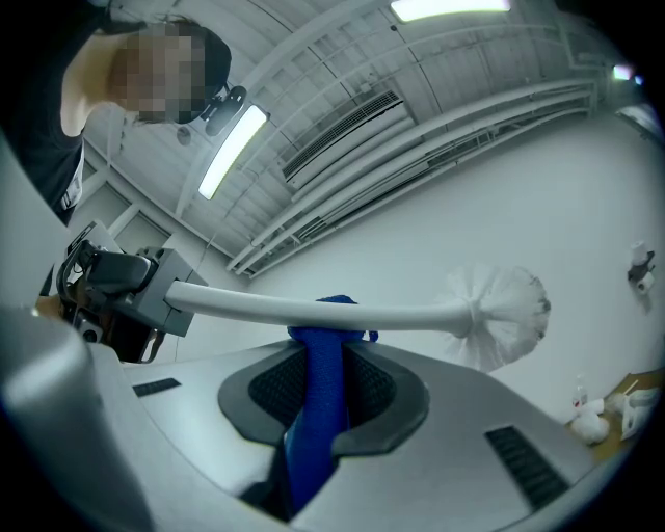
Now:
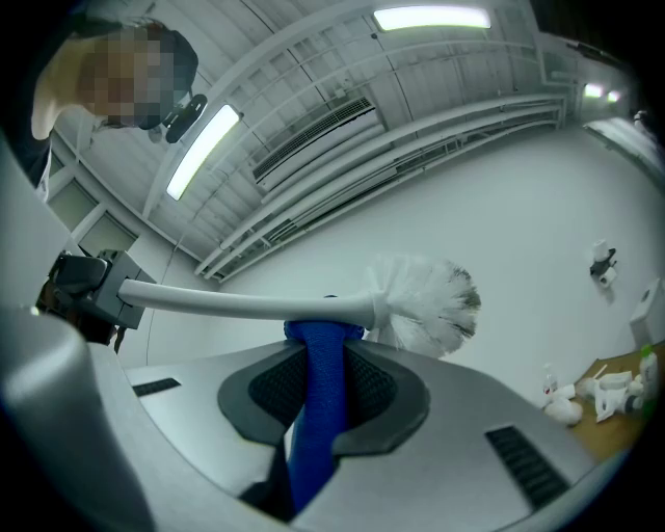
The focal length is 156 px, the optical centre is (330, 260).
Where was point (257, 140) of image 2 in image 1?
[285, 139]
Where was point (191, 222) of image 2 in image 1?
[223, 221]
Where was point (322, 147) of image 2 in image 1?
[351, 143]
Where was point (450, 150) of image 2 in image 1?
[482, 142]
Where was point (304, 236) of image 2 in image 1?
[334, 233]
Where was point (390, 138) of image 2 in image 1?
[420, 132]
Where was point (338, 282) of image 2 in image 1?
[371, 280]
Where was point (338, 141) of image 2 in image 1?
[367, 137]
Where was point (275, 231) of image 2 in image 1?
[305, 228]
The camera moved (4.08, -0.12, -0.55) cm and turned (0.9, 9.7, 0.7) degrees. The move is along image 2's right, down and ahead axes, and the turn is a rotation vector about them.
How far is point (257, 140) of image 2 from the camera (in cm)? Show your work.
In image 1: (285, 139)
Lens distortion: too large to triangulate
Depth ≈ 125.8 cm
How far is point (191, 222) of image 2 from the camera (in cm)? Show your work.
In image 1: (223, 221)
Lens distortion: too large to triangulate
Depth ≈ 182.3 cm
